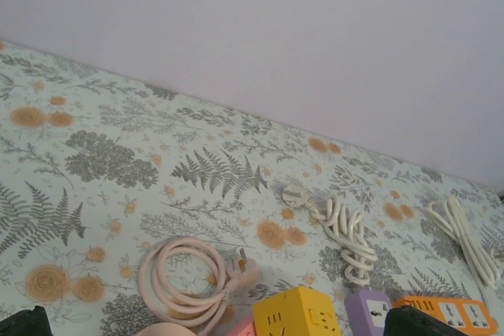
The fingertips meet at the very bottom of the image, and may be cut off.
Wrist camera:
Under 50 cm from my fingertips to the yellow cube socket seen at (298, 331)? Yep
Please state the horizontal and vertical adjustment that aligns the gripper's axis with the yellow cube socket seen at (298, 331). Right: 7.6 cm, down: 17.0 cm
